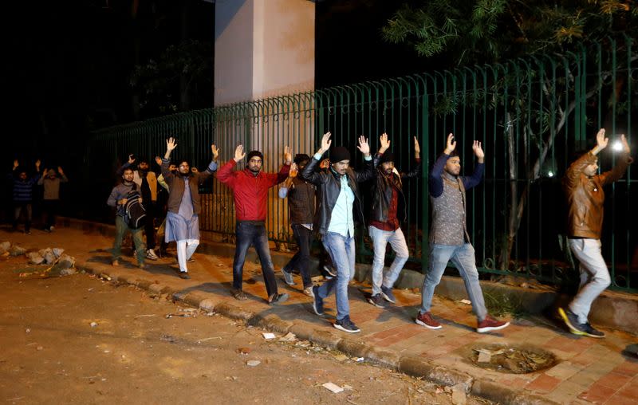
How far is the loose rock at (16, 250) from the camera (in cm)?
1146.9
